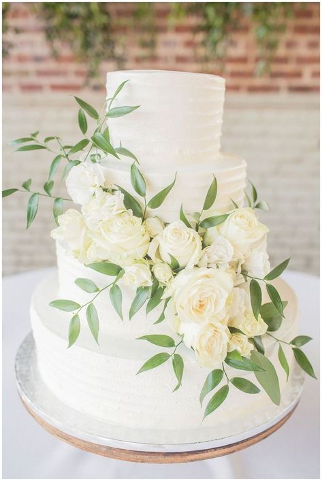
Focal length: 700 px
**Question:** Distance, the bottom tier of cake at (149,389) to the cake stand at (128,443)?
**Answer:** ~72 mm

**Question:** Kindly provide the distance between the spot at (105,232) and the floral arrangement on cake at (169,263).
**Answer:** ~87 mm

**Question:** How far does the wedding cake at (164,271) lie from the point of view of this shot?
**Answer:** ~850 mm

**Question:** How far does the floral arrangement on cake at (169,263) lie from the point of view of this shot?
**Answer:** ~856 mm

**Question:** Please determine how far apart the spot at (122,375) and the wedding cake at (164,271) are.
**Answer:** ~152 mm

**Question:** What's the depth to the spot at (105,232)?
**Answer:** ~848 mm

**Question:** Please report the distance between the lens and the cake stand.
**Answer:** ~875 mm

**Question:** Could you estimate how far the bottom tier of cake at (149,389) is from the camera?
**Answer:** ~895 mm

